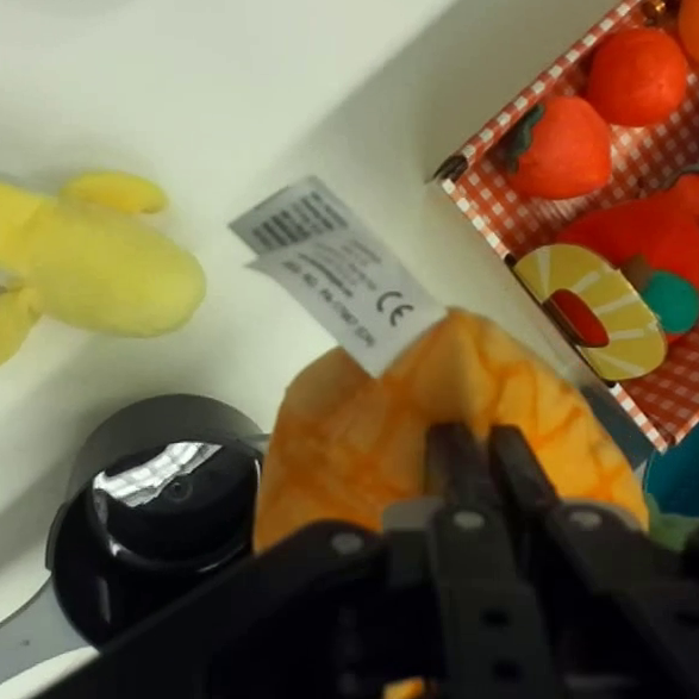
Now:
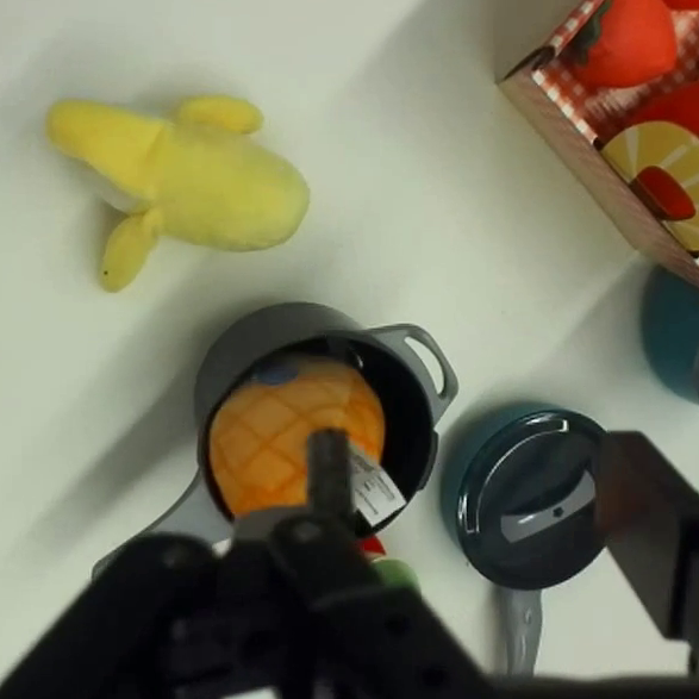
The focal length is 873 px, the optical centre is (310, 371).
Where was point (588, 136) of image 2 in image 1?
[500, 251]
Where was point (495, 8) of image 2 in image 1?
[428, 108]
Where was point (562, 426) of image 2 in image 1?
hidden
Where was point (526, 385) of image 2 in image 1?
hidden
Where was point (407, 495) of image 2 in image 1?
hidden
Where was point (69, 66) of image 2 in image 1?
out of view
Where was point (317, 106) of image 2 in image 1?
[229, 192]
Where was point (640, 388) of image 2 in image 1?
hidden
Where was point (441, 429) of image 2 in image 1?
hidden
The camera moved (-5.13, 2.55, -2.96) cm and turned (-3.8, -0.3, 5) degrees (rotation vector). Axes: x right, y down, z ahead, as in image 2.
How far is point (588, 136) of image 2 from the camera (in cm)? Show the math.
Same point in image 1: (500, 251)
Lens distortion: small
Without the rotation = (500, 251) rotated by (3.8, 0.3, -5) degrees = (493, 175)
Parallax in x = 493 - 588 = -95 px
Pixels from centre = 493 - 310 = 183 px
Depth = (focal length × move right - pixels from centre × move ahead) / parallax = (873 × (-5.13) - 183 × (-2.96)) / (-95) = (-4478.49 - (-541.68)) / (-95) = -3936.81 / (-95) = 41.4 cm
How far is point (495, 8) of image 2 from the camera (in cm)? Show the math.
Same point in image 1: (428, 108)
Lens distortion: small
Without the rotation = (428, 108) rotated by (3.8, 0.3, -5) degrees = (409, 34)
Parallax in x = 409 - 495 = -86 px
Pixels from centre = 409 - 310 = 99 px
Depth = (focal length × move right - pixels from centre × move ahead) / parallax = (873 × (-5.13) - 99 × (-2.96)) / (-86) = (-4478.49 - (-293.04)) / (-86) = -4185.45 / (-86) = 48.7 cm
